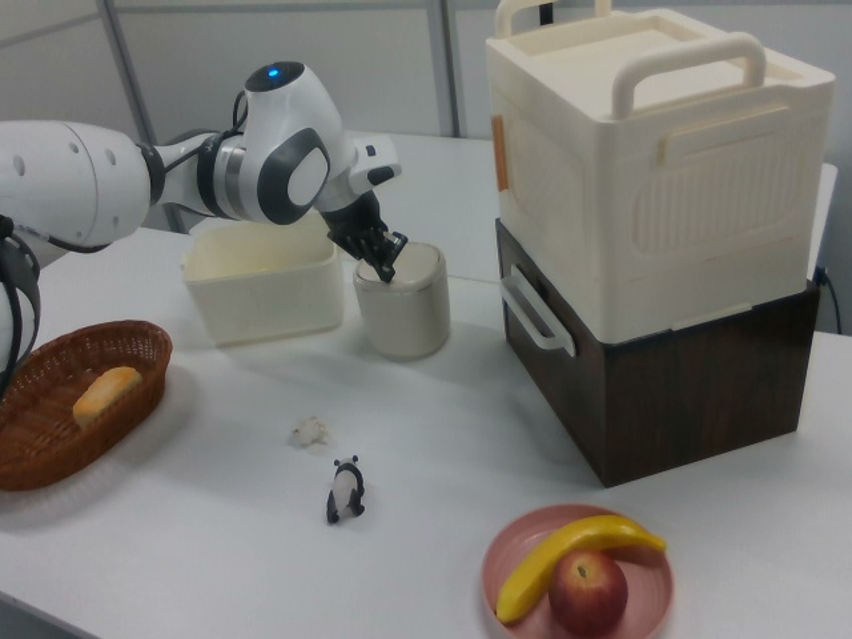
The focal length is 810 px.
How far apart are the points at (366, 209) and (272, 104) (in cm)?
20.1
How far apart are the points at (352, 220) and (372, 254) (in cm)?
8.3
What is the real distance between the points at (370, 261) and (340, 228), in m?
0.102
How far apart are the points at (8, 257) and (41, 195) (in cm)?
7.1
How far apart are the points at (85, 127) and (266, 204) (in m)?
0.220
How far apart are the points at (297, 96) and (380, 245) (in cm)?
25.7
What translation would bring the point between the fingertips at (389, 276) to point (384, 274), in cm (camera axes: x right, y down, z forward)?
-0.6, -0.1, -2.2
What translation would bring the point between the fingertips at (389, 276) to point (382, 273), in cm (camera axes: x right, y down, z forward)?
-0.8, -0.2, -2.5
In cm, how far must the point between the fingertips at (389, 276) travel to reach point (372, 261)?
4.7
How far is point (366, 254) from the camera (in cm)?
111.0
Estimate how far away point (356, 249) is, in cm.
110.0
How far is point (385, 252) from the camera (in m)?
1.116
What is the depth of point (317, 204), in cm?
99.1
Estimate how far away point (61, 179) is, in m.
0.638
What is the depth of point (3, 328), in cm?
55.7
